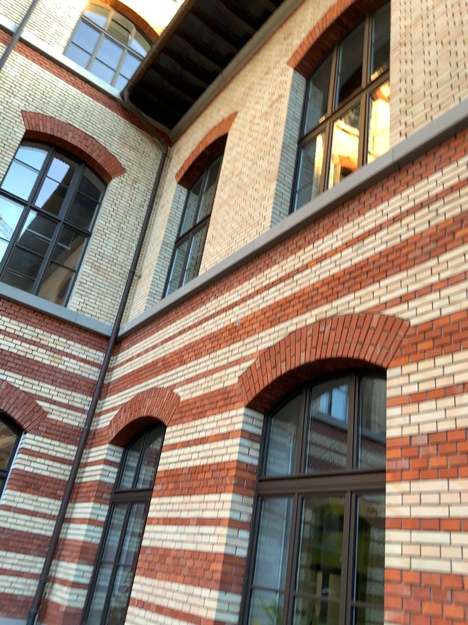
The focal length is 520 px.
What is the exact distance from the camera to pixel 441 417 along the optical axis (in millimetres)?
3193

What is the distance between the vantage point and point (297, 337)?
189 inches

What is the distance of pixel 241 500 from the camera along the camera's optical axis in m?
4.62

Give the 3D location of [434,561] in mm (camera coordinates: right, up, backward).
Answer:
(1108, -1407, -2857)

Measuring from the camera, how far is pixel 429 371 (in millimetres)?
3420

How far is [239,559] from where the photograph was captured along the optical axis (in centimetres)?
443

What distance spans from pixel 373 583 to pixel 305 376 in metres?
1.68

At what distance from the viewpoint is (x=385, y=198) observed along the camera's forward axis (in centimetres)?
453

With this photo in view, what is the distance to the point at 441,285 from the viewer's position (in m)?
3.62

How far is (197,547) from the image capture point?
15.4 feet

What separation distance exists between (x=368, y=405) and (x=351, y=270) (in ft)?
3.84

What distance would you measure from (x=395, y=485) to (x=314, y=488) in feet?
3.29

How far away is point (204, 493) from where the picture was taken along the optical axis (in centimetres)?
492

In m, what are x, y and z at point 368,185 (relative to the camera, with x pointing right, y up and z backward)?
(1.25, 1.12, -4.81)

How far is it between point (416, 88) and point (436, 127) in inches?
23.7

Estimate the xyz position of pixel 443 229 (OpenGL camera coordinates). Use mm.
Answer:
(1536, 557, -3777)
